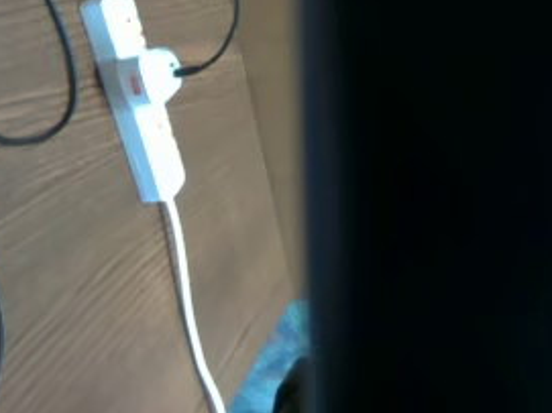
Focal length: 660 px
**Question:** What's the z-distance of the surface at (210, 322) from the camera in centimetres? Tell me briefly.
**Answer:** 81.4 cm or so.

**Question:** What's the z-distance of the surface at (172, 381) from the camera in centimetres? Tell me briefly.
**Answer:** 72.3 cm or so.

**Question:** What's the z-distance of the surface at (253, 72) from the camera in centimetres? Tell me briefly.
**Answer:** 100.5 cm or so.

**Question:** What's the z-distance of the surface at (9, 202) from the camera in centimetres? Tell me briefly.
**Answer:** 53.4 cm or so.

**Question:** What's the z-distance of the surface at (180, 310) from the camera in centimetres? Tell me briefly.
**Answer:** 75.3 cm or so.

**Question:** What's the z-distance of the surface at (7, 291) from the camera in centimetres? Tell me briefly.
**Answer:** 52.6 cm or so.

